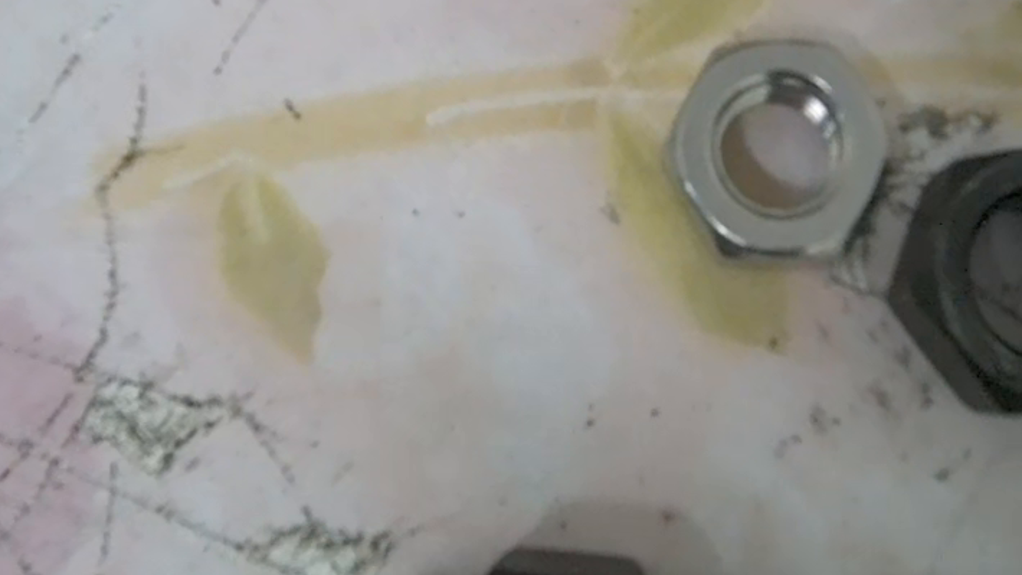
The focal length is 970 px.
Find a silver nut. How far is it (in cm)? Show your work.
Pixel: (778, 214)
Endpoints: (668, 149), (887, 149)
Size in pixels = 887 - 668 = 219 px
Physical size ≈ 2.3 cm
Distance from the camera = focal length · physical size / size in pixels = 970 · 2.3 / 219 = 10.2 cm
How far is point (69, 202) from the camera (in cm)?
11.4
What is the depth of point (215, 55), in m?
0.116
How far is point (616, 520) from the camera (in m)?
0.103
